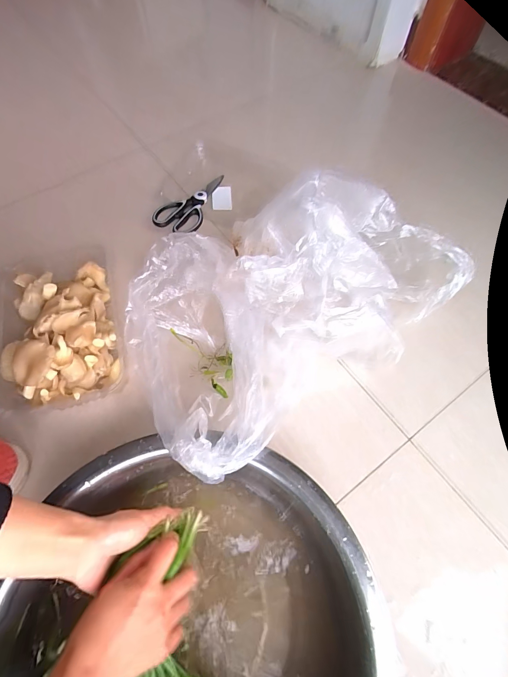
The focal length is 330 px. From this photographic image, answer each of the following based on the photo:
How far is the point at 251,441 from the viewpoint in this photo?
324mm

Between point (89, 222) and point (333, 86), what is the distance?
0.86 metres

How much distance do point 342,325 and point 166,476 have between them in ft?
0.93

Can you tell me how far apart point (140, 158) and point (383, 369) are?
26.22 inches

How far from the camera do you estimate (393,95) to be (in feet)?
3.27

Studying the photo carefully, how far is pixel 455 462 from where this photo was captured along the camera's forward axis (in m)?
0.46

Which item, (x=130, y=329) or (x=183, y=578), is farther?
(x=130, y=329)

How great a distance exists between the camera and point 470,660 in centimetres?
36.4

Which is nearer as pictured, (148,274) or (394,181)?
(148,274)

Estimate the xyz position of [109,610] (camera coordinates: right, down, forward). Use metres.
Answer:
(-0.125, 0.236, 0.288)

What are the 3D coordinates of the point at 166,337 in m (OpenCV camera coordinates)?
(-0.128, -0.002, 0.486)

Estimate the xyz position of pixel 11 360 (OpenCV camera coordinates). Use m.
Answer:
(-0.314, 0.028, 0.430)

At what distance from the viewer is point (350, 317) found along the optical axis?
404 millimetres

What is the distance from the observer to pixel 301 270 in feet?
1.12

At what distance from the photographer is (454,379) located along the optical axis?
0.51 m

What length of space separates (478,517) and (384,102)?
3.740 feet

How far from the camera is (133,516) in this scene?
347mm

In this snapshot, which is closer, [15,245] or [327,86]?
[15,245]

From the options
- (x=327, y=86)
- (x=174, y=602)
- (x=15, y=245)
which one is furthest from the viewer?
(x=327, y=86)

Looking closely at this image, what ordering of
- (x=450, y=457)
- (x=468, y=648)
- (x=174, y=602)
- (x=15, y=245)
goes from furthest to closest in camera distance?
(x=15, y=245) > (x=450, y=457) > (x=468, y=648) > (x=174, y=602)

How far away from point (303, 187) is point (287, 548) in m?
0.41

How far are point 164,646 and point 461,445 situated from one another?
428 millimetres

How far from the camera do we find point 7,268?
526 mm
